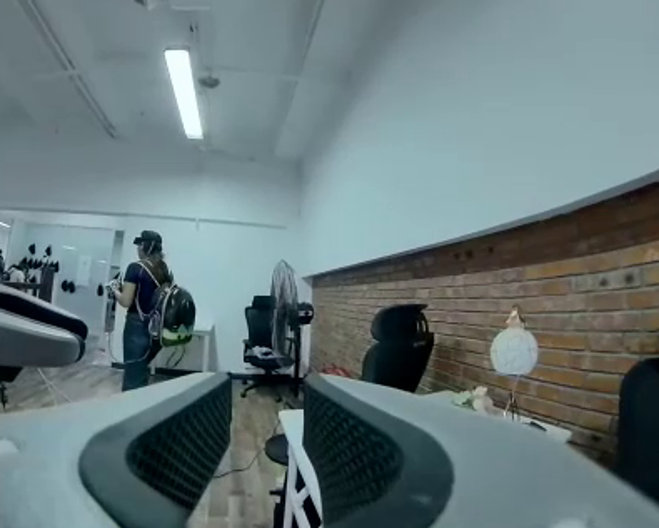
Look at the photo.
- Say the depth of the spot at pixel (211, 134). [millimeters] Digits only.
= 2832
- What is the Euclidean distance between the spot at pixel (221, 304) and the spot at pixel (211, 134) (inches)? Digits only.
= 89.2
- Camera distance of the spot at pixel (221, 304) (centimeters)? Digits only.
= 304.7
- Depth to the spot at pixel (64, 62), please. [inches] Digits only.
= 47.5
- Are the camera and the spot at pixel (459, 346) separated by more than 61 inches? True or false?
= False
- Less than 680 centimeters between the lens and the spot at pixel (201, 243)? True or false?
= True
